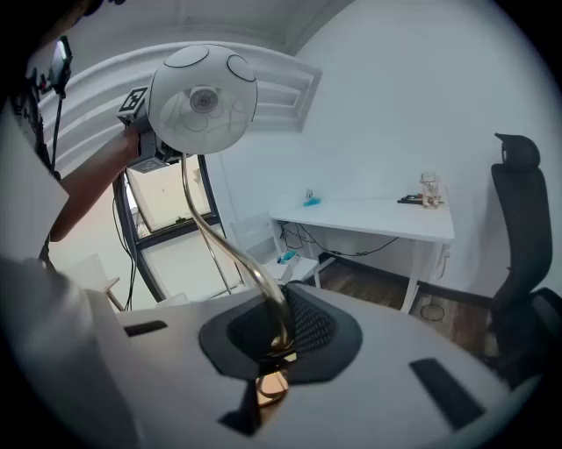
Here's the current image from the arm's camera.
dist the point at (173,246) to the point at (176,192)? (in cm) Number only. 60
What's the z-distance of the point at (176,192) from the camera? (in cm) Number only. 121
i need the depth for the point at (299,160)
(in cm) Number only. 131
